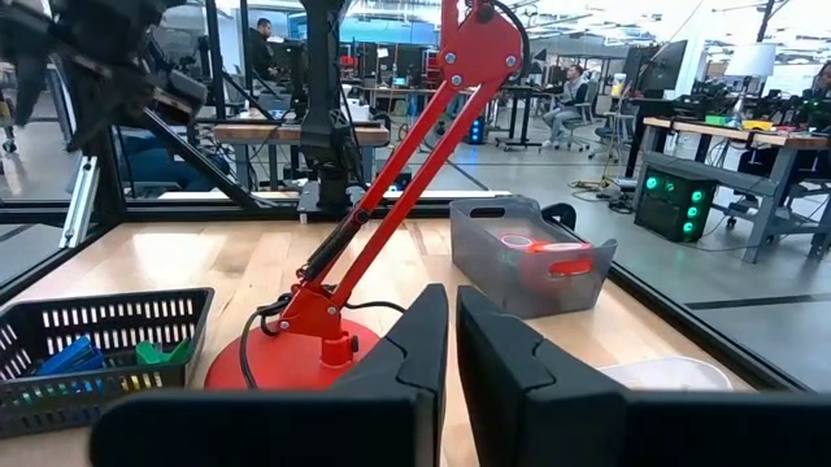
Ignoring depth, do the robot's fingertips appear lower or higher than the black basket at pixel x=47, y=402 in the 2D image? higher
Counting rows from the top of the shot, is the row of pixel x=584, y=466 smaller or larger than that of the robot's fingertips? larger
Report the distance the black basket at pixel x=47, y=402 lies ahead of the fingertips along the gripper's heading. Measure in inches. 5.0 inches
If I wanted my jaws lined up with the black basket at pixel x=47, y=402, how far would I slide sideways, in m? 0.259 meters left
